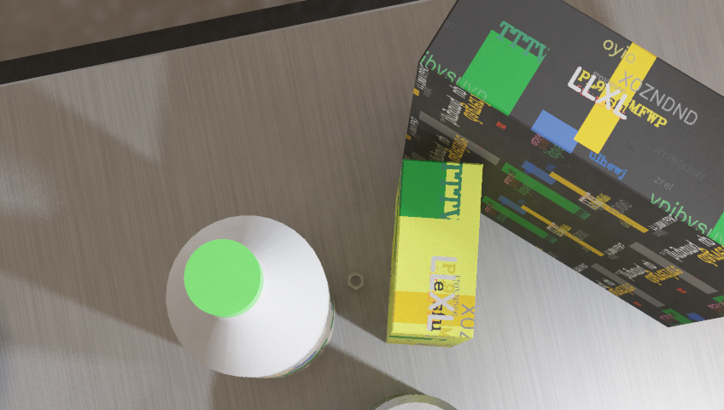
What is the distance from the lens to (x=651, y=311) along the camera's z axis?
838mm

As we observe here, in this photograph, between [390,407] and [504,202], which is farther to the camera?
[504,202]

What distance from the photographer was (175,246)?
34.05 inches

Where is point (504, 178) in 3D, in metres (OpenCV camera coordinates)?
(0.071, -0.013, 0.721)

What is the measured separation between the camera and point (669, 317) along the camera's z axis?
819 millimetres

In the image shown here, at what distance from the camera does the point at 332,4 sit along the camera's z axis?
165.2cm

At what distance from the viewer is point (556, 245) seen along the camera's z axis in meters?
0.816

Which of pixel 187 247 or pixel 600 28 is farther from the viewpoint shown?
pixel 187 247

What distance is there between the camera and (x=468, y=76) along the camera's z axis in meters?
0.591

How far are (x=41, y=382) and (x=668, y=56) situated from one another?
427mm

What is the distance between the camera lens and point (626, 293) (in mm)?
830

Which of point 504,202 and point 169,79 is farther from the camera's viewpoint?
point 169,79

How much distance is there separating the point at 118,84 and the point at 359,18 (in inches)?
6.05

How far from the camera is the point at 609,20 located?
2.892 ft

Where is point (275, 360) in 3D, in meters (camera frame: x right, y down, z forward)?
(-0.040, 0.072, 0.662)

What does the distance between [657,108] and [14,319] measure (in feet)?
1.445

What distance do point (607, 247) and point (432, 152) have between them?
0.353 ft
